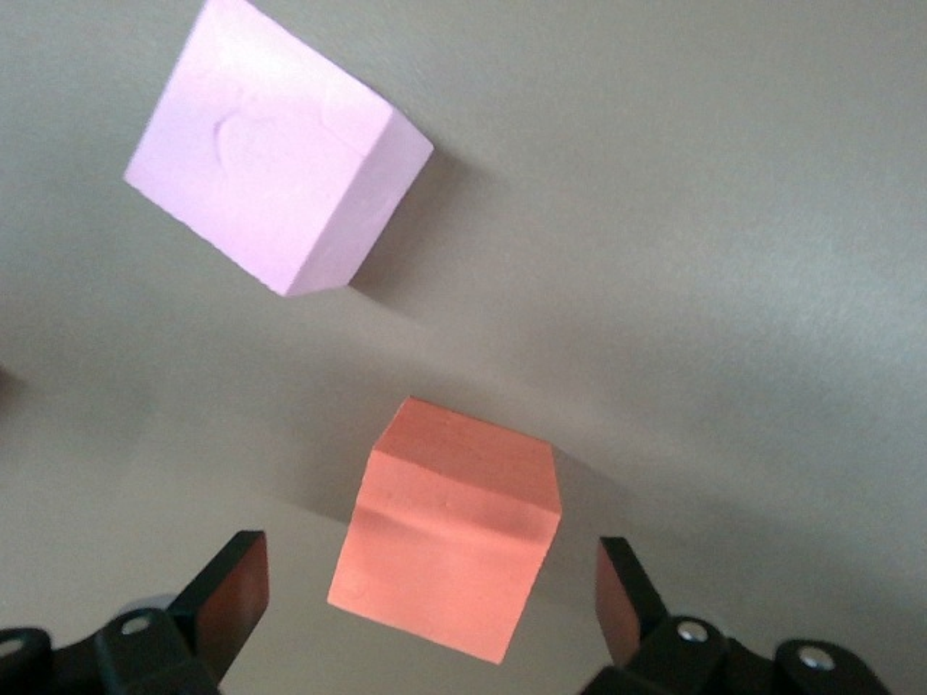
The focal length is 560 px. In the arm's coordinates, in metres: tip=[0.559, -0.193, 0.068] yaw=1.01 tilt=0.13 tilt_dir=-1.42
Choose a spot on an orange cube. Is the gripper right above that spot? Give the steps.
Orange cube: pixel (451, 529)
Going straight down, the gripper lands at: (439, 543)
Offset right in the picture: about 0.004 m
Offset up in the picture: about 0.005 m
Picture right, in the arm's axes = (cos(yaw), sin(yaw)) = (cos(1.01), sin(1.01)) = (0.532, 0.847)
Picture up, in the arm's axes = (-sin(yaw), cos(yaw)) = (-0.847, 0.532)
Move = offset right * picture right + offset up * picture up = 0.004 * (0.532, 0.847) + 0.005 * (-0.847, 0.532) = (-0.002, 0.006) m
Goal = tip + move = (0.559, -0.193) + (-0.002, 0.006) = (0.557, -0.187) m
Distance to move = sqrt((-0.002)^2 + 0.006^2) = 0.006 m
Lined up (within 0.02 m)? 0.006 < 0.02, so yes
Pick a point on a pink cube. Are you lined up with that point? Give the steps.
Pink cube: pixel (277, 146)
Going straight down, the gripper lands at: (439, 543)
Offset right in the picture: about -0.043 m
Offset up in the picture: about 0.121 m
Picture right, in the arm's axes = (cos(yaw), sin(yaw)) = (cos(1.01), sin(1.01)) = (0.532, 0.847)
Picture up, in the arm's axes = (-sin(yaw), cos(yaw)) = (-0.847, 0.532)
Move = offset right * picture right + offset up * picture up = -0.043 * (0.532, 0.847) + 0.121 * (-0.847, 0.532) = (-0.125, 0.028) m
Goal = tip + move = (0.559, -0.193) + (-0.125, 0.028) = (0.434, -0.165) m
Distance to move = sqrt((-0.125)^2 + 0.028^2) = 0.128 m
Lined up (within 0.02 m)? 0.128 >= 0.02, so no
